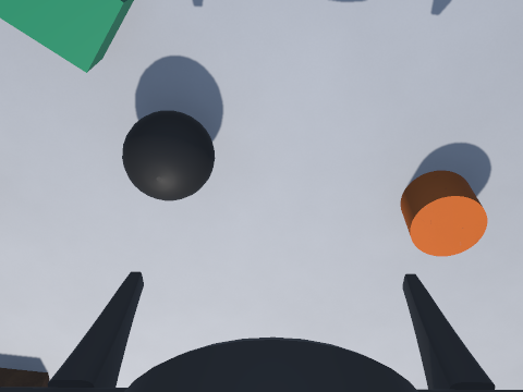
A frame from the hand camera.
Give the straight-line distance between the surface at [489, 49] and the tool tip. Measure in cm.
13.8 centimetres
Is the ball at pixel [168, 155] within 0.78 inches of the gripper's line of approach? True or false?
False
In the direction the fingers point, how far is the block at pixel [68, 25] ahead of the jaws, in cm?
7.6 centimetres
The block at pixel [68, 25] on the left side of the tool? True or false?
True
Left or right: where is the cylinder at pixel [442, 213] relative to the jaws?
Right
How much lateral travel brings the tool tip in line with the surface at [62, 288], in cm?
12.9 centimetres to the left
